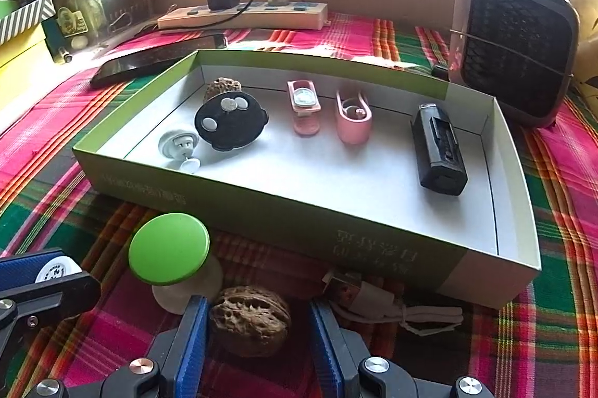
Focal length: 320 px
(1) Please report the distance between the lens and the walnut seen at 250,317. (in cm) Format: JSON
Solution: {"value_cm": 10.5}
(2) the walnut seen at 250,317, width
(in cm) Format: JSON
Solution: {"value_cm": 2.8}
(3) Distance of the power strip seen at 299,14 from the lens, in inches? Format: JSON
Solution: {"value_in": 13.9}
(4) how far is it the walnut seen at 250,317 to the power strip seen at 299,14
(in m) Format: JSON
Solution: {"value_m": 0.398}
